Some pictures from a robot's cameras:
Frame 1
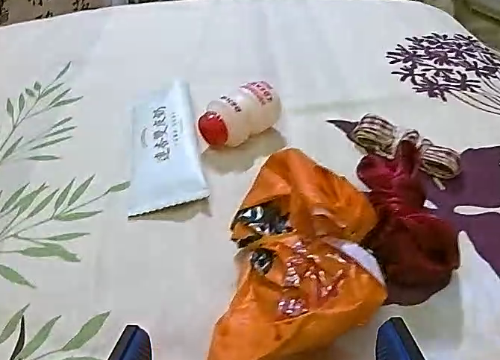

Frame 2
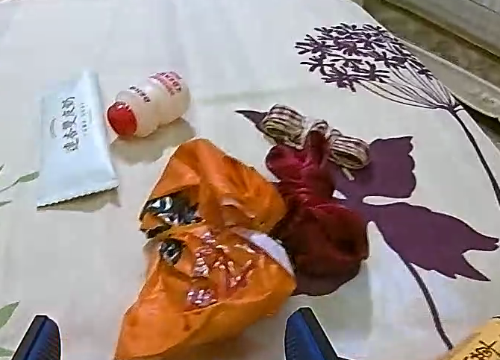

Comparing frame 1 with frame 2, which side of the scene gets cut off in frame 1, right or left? right
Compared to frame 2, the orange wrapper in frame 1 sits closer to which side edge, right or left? right
